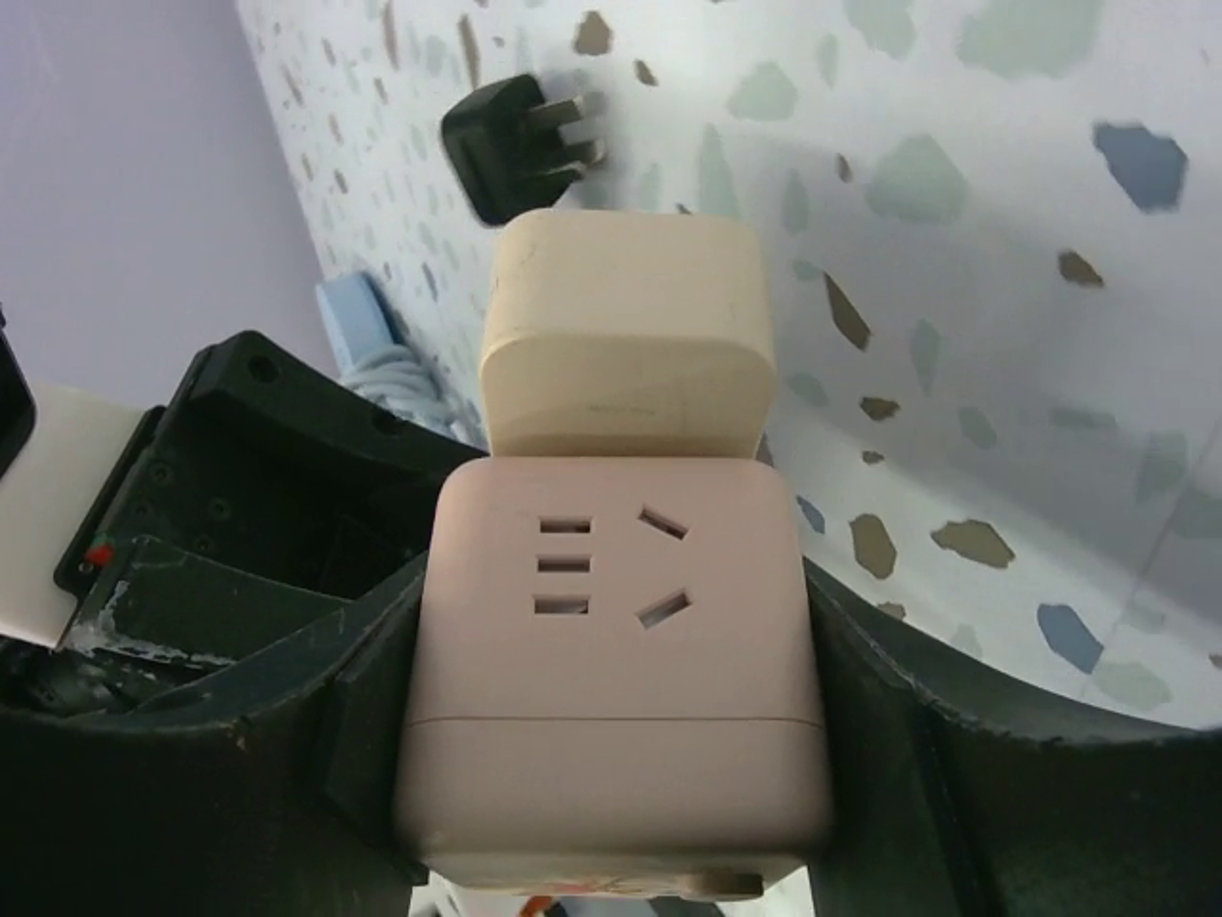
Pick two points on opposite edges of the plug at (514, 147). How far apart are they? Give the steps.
Physical size ≈ 3.4 cm
Endpoints: (454, 171), (561, 129)
Apparent size = sqrt((561 - 454)^2 + (171 - 129)^2) = 115 px
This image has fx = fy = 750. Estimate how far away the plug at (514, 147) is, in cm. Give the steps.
Depth = focal length * physical size / apparent size = 750 * 3.4 / 115 = 22.2 cm
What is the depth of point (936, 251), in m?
0.141
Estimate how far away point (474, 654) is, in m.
0.101
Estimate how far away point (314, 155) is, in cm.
47.9
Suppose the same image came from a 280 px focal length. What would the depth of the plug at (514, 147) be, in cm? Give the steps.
Depth = focal length * physical size / apparent size = 280 * 3.4 / 115 = 8.3 cm
